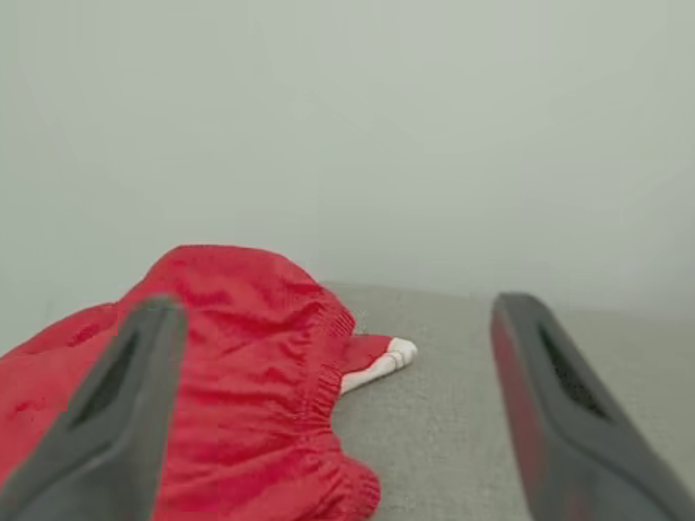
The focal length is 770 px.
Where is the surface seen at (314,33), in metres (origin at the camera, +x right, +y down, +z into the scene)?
(-0.025, -0.168, 0.571)

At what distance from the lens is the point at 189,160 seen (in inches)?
24.74

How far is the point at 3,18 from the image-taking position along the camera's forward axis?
59.7 cm

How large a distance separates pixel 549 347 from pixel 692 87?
0.53 m

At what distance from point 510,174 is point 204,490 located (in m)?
0.40

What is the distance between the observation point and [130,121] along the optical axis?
2.035 ft

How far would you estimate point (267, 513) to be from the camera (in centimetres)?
27.8

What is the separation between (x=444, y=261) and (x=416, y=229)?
36 mm

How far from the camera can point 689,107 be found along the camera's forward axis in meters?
0.56

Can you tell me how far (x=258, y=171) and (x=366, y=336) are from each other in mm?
269

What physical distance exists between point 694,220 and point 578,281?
0.323 feet

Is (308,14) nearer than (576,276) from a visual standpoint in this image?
Yes

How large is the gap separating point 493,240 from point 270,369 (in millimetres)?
334

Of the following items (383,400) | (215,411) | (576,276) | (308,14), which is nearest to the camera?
(215,411)

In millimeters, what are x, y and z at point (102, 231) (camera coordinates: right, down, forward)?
(-216, -25, 670)

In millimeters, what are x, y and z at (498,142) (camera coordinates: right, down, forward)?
(114, -90, 590)

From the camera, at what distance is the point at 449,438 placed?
0.34 metres

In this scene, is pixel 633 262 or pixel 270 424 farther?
pixel 633 262

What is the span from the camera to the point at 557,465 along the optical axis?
0.08 meters

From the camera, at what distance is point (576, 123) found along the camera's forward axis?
1.891 ft

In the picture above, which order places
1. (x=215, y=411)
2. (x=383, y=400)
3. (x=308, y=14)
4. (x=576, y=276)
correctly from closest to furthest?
(x=215, y=411) → (x=383, y=400) → (x=308, y=14) → (x=576, y=276)

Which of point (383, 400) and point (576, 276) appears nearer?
point (383, 400)

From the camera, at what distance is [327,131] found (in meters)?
0.60
